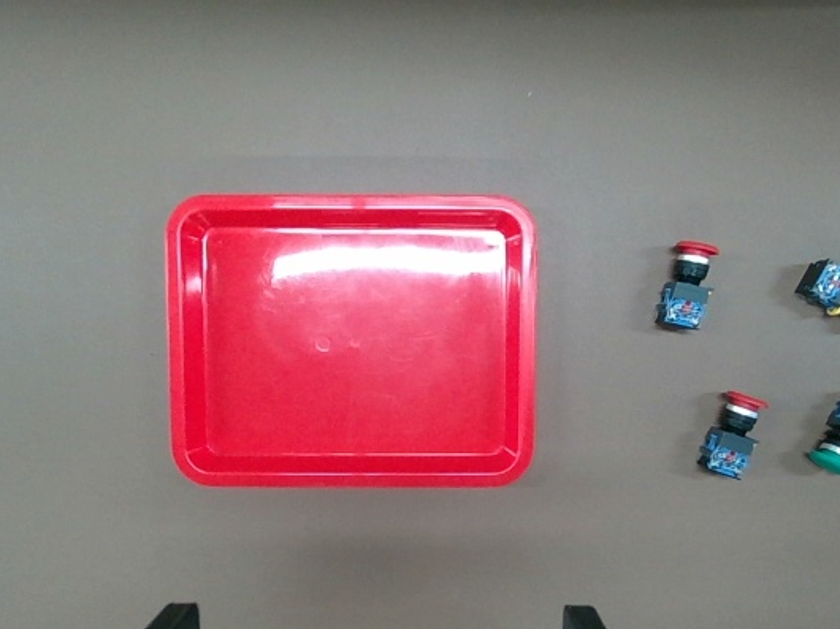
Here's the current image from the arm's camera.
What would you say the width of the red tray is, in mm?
330 mm.
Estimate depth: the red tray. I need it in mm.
579 mm.
